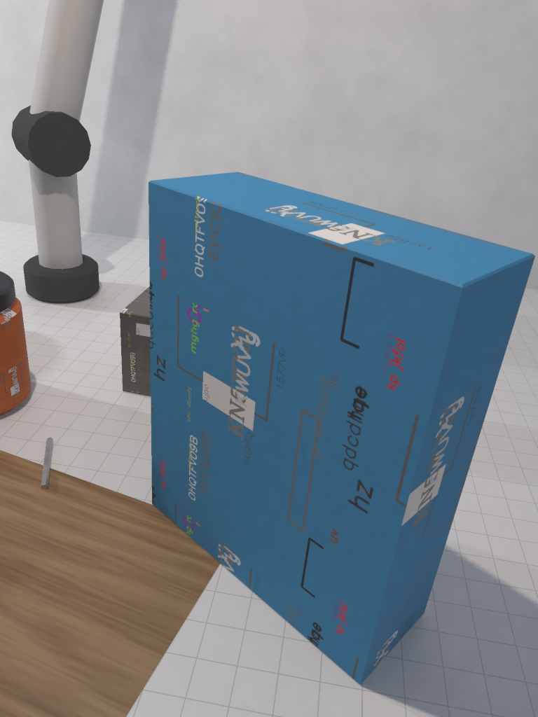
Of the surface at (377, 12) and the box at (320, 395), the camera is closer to the box at (320, 395).
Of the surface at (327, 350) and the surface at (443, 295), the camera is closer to the surface at (443, 295).
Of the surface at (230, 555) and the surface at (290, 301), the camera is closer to the surface at (290, 301).
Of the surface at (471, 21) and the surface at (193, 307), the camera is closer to the surface at (193, 307).
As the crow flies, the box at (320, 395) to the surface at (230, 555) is 13.4 centimeters.
